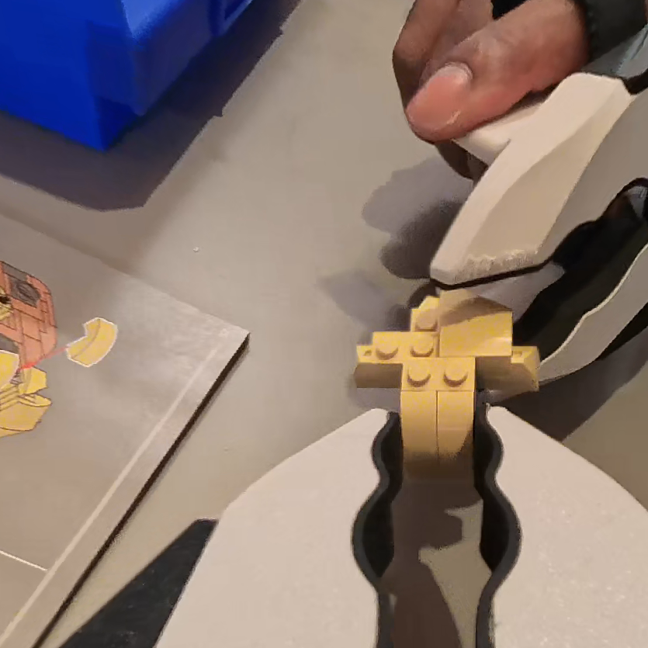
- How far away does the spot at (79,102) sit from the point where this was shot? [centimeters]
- The depth is 24.6 centimeters.
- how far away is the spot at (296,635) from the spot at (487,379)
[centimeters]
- Around 8.9 centimeters, point to point.
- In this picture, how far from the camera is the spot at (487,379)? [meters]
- About 0.144 meters.
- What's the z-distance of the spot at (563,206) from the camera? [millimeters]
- 137 millimeters or so.
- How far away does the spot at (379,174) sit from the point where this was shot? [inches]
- 11.6 inches.
